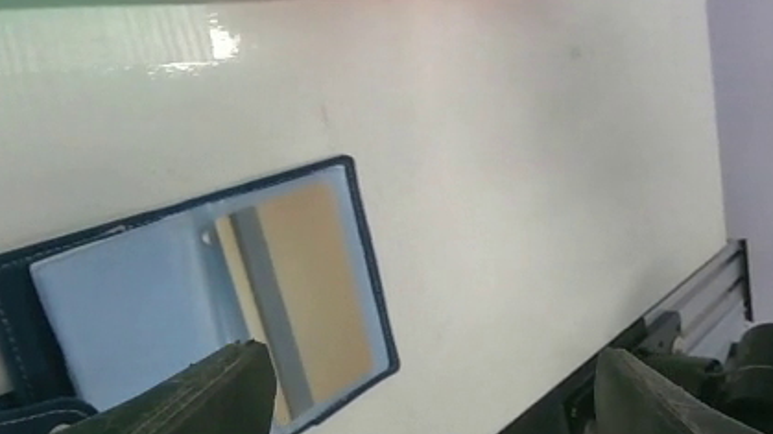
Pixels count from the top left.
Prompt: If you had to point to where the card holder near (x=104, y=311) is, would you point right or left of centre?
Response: left

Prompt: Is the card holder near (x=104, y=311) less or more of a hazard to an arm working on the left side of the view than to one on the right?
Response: more

